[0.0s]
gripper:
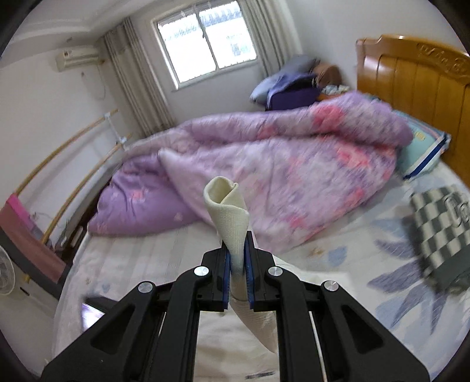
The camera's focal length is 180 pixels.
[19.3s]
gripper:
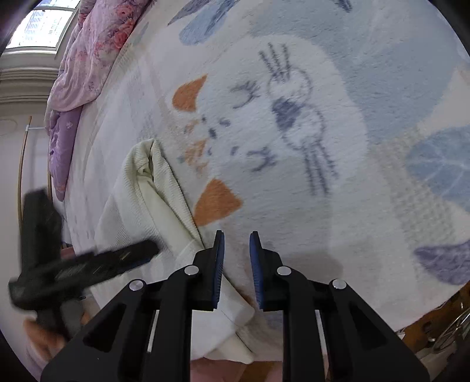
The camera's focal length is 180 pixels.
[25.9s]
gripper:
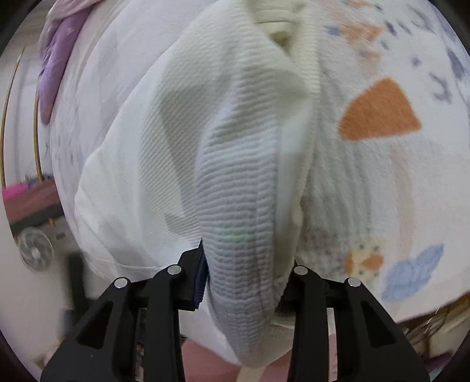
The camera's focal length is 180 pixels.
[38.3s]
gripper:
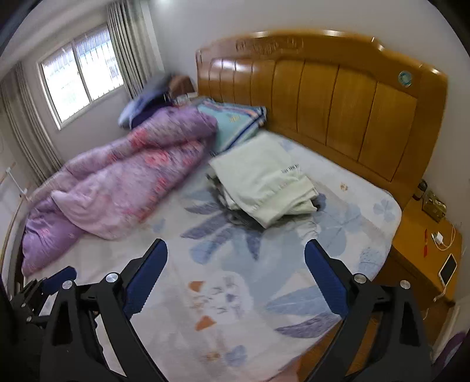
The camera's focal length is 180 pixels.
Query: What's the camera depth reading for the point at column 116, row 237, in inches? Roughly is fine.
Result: 26 inches.
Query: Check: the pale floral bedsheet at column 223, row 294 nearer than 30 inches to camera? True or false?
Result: True.
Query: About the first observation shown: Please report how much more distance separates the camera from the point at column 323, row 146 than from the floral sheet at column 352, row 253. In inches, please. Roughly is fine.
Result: 5 inches.
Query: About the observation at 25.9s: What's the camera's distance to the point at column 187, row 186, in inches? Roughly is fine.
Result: 4 inches.
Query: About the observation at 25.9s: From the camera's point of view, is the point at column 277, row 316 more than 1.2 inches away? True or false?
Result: True.
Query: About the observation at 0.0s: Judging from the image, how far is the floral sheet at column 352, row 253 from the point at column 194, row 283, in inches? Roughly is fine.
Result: 20 inches.
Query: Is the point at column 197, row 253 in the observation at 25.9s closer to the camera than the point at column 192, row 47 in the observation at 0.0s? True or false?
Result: True.
